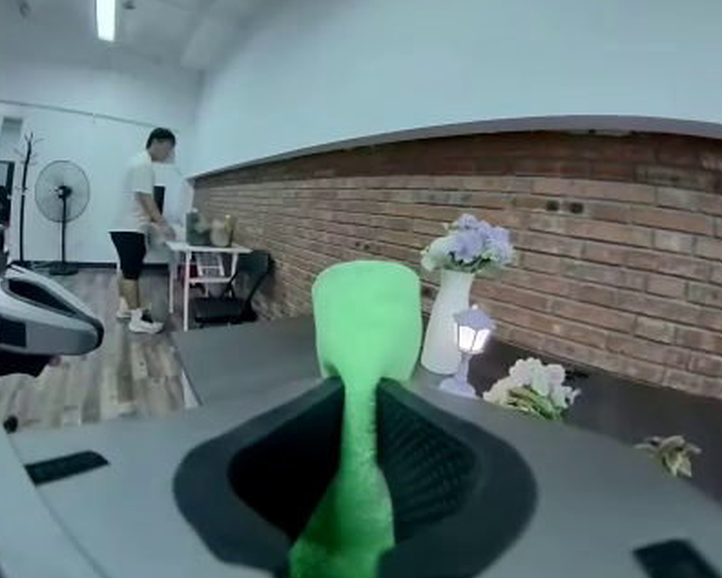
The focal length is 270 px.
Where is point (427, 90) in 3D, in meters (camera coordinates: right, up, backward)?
(0.232, 0.674, -0.779)

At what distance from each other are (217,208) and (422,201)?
254.1 cm

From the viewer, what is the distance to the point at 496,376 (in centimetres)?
60.8

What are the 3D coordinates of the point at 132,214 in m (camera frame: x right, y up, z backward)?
(-1.775, 0.518, -1.714)

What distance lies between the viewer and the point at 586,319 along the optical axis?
0.657 meters

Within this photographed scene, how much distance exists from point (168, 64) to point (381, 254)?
4.527 metres

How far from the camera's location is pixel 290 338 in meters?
0.700

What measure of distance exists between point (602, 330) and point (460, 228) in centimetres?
52.1

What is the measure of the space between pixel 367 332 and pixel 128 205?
2.468 meters

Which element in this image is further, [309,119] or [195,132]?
[195,132]

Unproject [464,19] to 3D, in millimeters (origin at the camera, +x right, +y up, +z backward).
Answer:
(358, 900, -633)

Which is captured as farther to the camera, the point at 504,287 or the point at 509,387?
the point at 504,287

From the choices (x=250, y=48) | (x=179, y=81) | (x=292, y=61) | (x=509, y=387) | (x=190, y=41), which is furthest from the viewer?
(x=179, y=81)

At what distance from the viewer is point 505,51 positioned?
22.64 inches

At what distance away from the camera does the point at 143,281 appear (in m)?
3.028

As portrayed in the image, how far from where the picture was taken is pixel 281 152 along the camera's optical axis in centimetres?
145.3

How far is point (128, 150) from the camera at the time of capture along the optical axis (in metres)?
2.819

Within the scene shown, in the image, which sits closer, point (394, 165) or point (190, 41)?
point (394, 165)

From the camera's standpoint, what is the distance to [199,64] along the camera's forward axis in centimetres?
286.6

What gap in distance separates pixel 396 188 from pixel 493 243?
0.692 m

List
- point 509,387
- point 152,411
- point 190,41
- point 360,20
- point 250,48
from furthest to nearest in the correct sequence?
point 190,41
point 250,48
point 152,411
point 360,20
point 509,387

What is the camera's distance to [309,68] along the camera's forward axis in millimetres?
1241

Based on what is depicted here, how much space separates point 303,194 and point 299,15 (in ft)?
4.272
